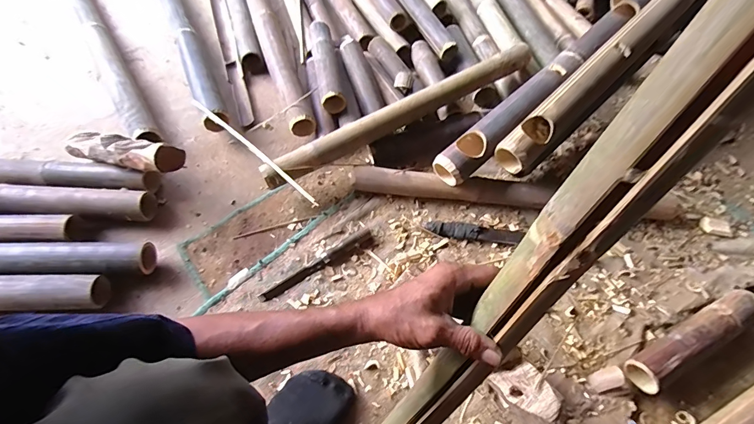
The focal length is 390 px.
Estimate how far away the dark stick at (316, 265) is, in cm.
76.0
